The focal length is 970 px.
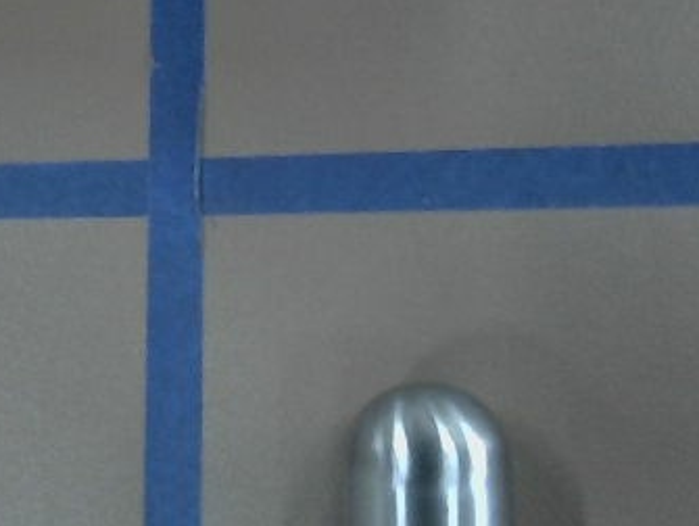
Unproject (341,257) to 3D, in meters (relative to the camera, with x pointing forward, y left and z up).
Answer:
(0.159, 0.001, 0.001)

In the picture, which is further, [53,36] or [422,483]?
[53,36]

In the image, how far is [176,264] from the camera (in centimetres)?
16.3

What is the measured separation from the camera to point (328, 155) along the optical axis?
0.160m

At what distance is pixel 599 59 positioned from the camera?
155mm

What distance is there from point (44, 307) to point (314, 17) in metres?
0.068

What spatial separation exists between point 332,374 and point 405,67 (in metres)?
0.052

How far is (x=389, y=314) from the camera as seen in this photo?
15.8 cm

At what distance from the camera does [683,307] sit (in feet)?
0.497

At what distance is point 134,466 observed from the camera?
0.533 feet

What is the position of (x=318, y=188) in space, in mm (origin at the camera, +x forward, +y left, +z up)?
(160, 5, 12)

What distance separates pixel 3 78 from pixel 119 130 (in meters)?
0.024

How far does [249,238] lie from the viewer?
162 millimetres

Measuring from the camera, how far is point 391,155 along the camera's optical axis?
0.159m

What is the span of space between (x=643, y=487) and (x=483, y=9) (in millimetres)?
79

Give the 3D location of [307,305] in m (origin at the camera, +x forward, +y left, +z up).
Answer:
(0.160, 0.007, -0.007)

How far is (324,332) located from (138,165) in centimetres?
4.3

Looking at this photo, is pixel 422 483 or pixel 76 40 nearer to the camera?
pixel 422 483

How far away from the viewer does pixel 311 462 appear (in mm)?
158

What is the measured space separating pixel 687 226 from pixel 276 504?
78mm
